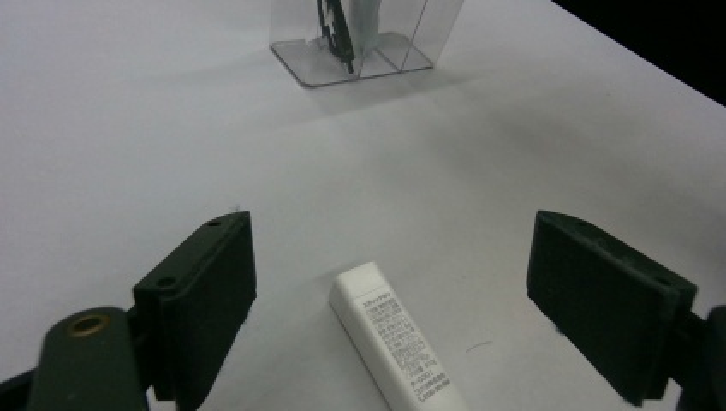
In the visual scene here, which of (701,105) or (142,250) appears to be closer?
(142,250)

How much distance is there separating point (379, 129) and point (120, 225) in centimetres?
15.3

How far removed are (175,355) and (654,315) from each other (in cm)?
8.3

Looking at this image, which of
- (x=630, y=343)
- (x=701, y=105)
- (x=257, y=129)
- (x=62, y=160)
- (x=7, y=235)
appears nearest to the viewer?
(x=630, y=343)

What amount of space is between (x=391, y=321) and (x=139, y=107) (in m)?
0.178

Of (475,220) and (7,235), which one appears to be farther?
(475,220)

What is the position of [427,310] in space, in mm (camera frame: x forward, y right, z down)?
(165, 29, 47)

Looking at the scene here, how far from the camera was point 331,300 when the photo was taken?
0.499 ft

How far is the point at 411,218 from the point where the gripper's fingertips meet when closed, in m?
0.087

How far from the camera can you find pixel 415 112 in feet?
0.867

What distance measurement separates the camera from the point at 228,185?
0.600ft

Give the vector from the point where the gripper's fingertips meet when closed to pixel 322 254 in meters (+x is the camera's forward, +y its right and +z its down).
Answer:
(0.057, -0.028, 0.015)

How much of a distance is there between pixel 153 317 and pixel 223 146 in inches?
5.98

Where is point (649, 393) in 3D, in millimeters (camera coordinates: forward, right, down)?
(68, 53, 34)

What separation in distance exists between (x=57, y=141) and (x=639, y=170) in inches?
14.96

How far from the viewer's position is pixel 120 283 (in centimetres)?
14.0

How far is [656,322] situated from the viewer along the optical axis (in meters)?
0.065

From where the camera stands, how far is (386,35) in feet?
0.829

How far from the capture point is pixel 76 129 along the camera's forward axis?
0.182m

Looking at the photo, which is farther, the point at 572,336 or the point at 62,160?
the point at 62,160

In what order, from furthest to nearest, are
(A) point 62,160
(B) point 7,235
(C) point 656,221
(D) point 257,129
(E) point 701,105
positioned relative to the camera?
1. (E) point 701,105
2. (C) point 656,221
3. (D) point 257,129
4. (A) point 62,160
5. (B) point 7,235

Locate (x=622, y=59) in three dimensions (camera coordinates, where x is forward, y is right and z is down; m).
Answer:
(0.448, 0.315, -0.178)

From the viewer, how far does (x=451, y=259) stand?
7.36 inches

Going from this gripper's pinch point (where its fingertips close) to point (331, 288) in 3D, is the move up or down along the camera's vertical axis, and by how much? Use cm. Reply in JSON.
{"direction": "down", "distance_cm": 2.6}

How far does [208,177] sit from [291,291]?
0.074 meters

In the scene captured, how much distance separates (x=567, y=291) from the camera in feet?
0.280

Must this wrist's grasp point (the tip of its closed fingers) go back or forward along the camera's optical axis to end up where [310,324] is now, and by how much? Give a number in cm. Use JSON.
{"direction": "forward", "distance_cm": 3.5}
